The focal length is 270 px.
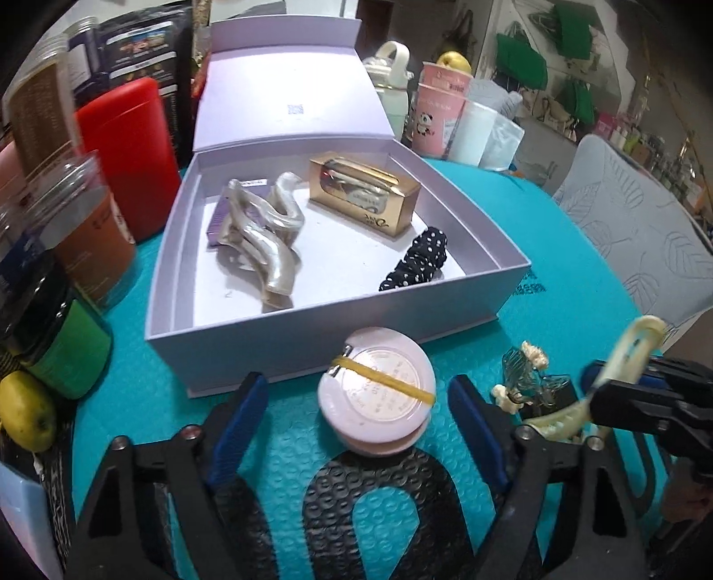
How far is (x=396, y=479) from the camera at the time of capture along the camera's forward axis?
0.387 ft

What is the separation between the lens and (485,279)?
0.470ft

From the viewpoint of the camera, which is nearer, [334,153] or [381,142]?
[334,153]

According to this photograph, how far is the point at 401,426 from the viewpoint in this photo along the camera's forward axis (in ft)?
0.349

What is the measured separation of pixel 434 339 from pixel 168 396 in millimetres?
172

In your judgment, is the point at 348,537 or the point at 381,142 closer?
the point at 348,537

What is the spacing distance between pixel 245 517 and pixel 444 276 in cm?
21.4

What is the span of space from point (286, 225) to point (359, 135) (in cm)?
16.8

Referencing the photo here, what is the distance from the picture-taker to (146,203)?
18.5 centimetres

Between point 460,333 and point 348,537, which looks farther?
point 460,333

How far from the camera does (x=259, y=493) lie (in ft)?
0.343

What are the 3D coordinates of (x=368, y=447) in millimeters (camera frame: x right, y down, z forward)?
(6, 64, 108)

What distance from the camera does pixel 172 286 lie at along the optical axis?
0.426 feet

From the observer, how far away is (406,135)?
438 mm

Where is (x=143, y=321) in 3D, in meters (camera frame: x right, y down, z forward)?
(-0.151, 0.014, 0.153)

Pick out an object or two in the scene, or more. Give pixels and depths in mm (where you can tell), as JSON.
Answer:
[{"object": "yellow elastic band", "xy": [385, 379]}, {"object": "pink paper cup", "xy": [439, 111], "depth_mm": 350}, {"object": "red canister", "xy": [129, 156]}, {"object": "yellow fruit", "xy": [26, 415]}, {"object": "green container", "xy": [71, 352]}, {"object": "black polka-dot scrunchie", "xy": [414, 258], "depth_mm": 190}]

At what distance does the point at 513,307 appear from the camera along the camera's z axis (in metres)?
0.207

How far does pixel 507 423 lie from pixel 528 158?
2381mm
